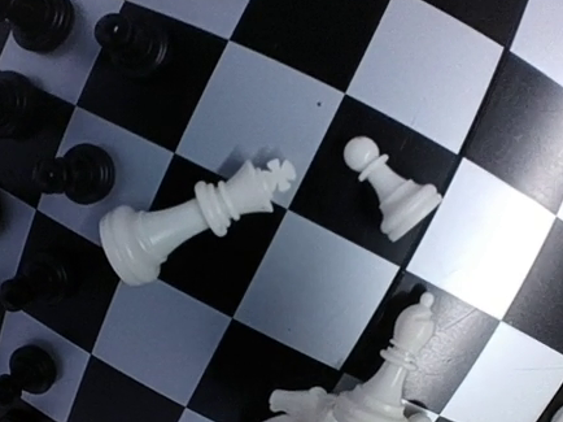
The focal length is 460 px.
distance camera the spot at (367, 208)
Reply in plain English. That's 11.1 cm.
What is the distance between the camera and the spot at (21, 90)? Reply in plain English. The depth is 10.7 cm.
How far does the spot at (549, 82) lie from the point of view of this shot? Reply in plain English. It's about 10.4 cm away.
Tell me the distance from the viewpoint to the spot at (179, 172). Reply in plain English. Roughly 11.3 cm from the viewpoint.
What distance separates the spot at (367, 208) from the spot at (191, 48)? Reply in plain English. ~5.9 cm
